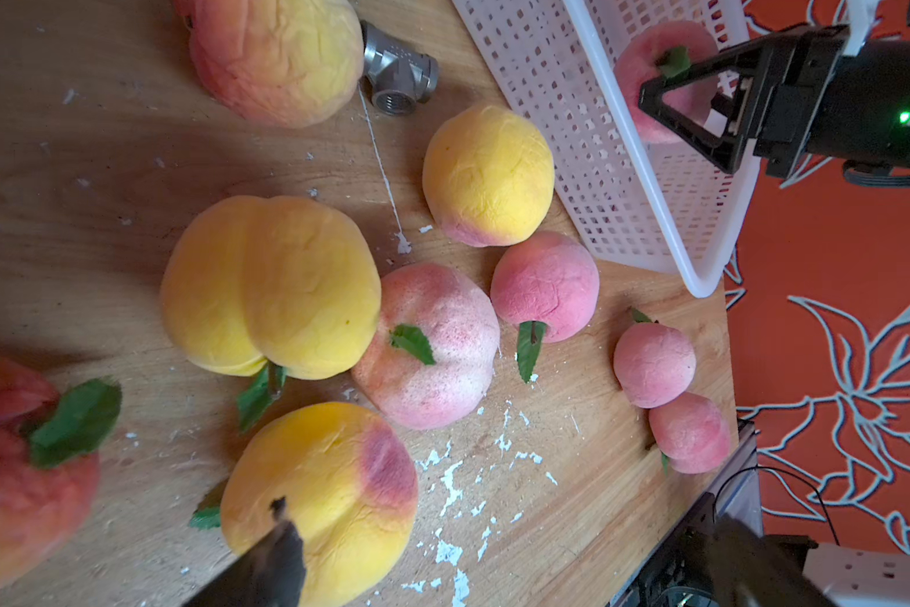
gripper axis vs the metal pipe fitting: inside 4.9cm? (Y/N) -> N
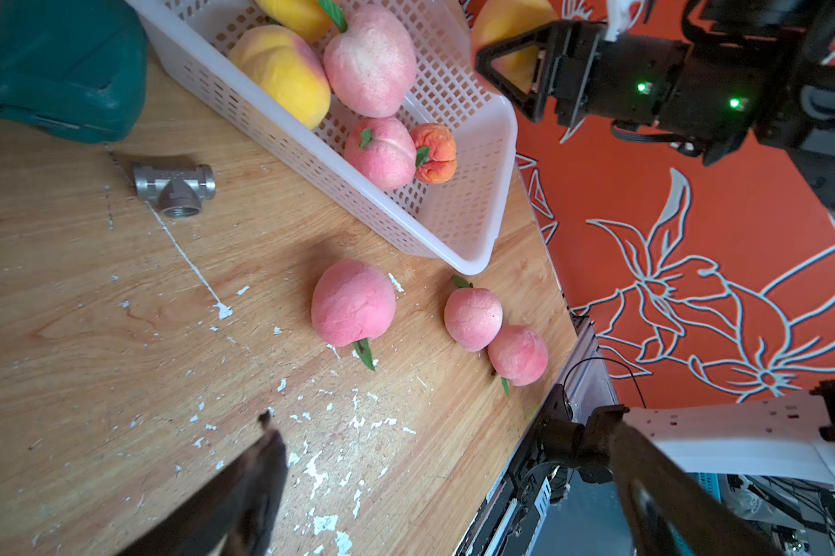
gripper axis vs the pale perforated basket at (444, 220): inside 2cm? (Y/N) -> N
